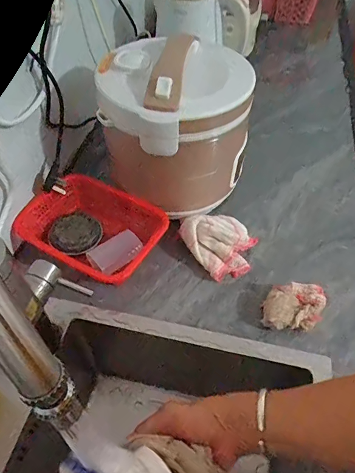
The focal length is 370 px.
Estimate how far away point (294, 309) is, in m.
0.493
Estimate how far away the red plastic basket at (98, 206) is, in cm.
57.8
